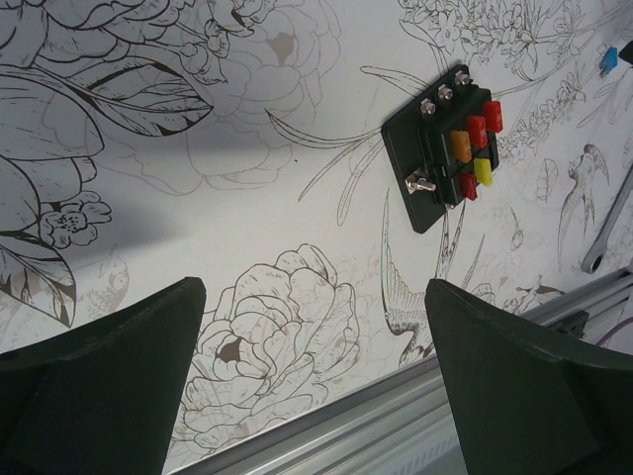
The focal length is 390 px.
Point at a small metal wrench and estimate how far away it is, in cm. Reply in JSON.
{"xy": [591, 261], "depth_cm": 47.6}
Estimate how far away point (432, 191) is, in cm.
25.0
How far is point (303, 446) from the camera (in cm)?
28.3
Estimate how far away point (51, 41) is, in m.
0.123
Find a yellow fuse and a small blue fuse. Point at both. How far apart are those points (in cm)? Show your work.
Yellow fuse: at (482, 163), depth ≈ 23.4 cm
Small blue fuse: at (609, 61), depth ≈ 33.0 cm
Difference across the image ≈ 18.5 cm
Depth difference = 33.0 - 23.4 = 9.6 cm
Straight-line distance = √(difference across the image² + depth difference²) = √(18.5² + 9.6²) = 20.8 cm
